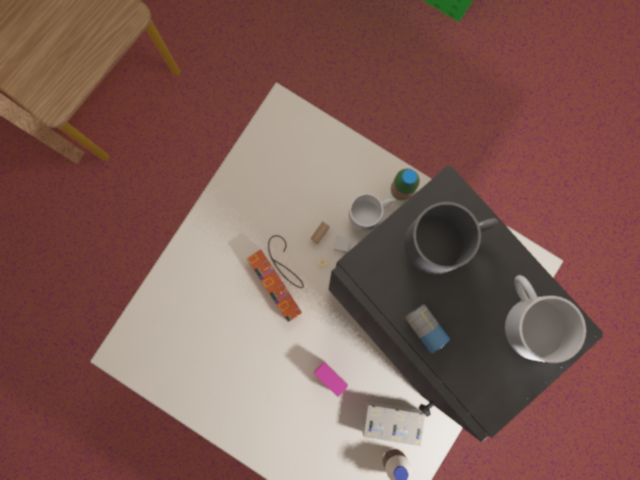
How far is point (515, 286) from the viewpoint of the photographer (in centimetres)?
100.2

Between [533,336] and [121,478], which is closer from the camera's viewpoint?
[533,336]

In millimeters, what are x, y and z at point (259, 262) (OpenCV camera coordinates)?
(-136, 50, 1606)

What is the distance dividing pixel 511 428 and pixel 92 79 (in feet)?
5.50

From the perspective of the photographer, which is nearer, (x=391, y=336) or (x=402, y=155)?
(x=391, y=336)

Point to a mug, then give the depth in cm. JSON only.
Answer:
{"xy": [444, 238], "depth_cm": 103.1}

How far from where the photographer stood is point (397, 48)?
2.48 m

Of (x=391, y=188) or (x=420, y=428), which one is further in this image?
(x=391, y=188)

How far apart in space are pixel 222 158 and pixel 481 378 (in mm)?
1599

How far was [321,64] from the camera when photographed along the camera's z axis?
2469mm

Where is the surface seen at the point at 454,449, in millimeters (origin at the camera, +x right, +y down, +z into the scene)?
(436, 679, 2322)

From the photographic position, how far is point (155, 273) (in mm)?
1648

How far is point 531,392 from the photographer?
1.01 m

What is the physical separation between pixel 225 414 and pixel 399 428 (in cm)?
39.1

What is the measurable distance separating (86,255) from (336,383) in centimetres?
120.8

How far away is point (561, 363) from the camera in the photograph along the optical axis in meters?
1.01

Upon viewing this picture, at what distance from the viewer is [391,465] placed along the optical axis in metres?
1.48

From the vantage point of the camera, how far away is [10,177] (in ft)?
7.97
